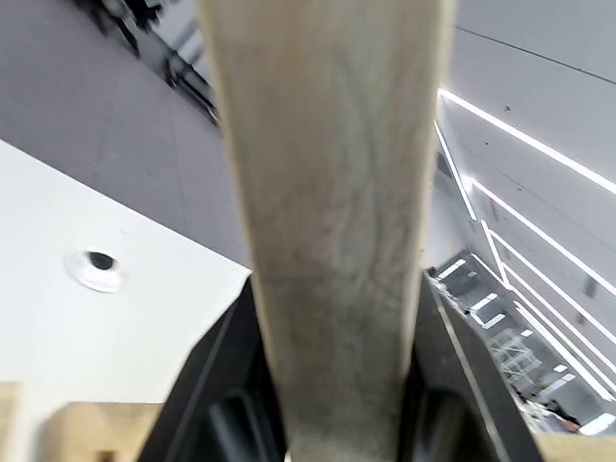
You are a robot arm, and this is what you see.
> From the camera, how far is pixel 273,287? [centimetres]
5.2cm
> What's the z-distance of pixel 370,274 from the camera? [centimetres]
5.0cm
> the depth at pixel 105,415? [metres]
0.245m
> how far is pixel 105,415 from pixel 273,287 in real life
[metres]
0.289m
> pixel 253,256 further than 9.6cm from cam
nope
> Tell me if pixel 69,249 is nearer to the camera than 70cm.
yep
